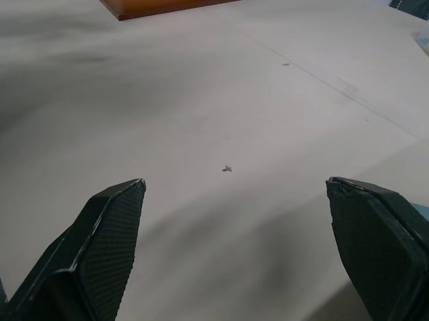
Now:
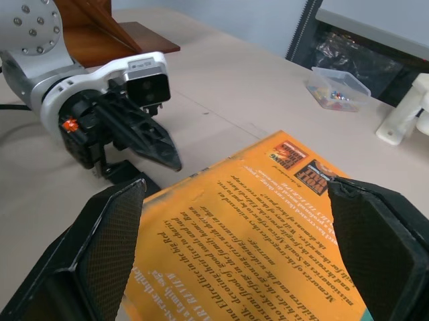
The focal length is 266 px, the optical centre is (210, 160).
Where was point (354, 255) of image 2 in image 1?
on the gripper
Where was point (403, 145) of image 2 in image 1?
out of view
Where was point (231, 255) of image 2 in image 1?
moved
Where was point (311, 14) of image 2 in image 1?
out of view
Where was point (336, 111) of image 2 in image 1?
out of view
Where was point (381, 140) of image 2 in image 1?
out of view
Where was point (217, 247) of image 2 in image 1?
moved
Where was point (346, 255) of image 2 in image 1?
on the gripper
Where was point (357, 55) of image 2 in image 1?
out of view
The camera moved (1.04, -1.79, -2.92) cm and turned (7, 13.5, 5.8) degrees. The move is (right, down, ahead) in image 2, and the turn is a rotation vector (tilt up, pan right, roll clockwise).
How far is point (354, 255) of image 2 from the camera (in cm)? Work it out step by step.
Same point in image 1: it moves with the camera, so can't triangulate
Depth by eye ≈ 8.0 cm
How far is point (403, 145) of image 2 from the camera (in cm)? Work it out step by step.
Same point in image 1: out of view, so can't triangulate
Depth by eye ≈ 48.4 cm
